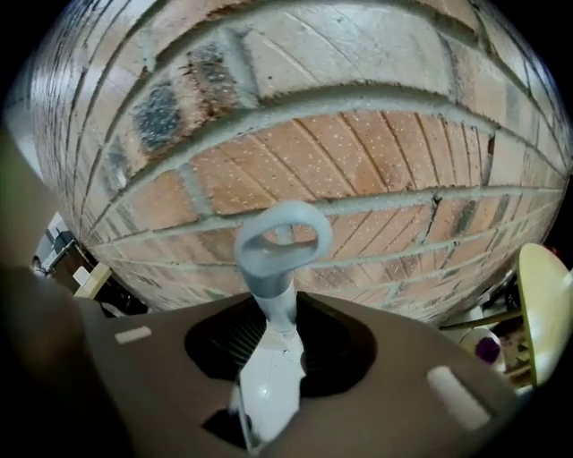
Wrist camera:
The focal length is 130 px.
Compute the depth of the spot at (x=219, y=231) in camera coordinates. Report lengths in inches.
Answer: 4.4 in
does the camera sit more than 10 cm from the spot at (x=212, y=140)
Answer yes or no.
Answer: No
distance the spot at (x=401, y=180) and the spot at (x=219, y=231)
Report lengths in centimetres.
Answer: 14.2 cm
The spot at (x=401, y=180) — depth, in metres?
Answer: 0.068 m
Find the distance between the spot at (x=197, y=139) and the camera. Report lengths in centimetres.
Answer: 6.6 cm
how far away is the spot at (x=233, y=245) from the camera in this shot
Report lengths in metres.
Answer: 0.121 m
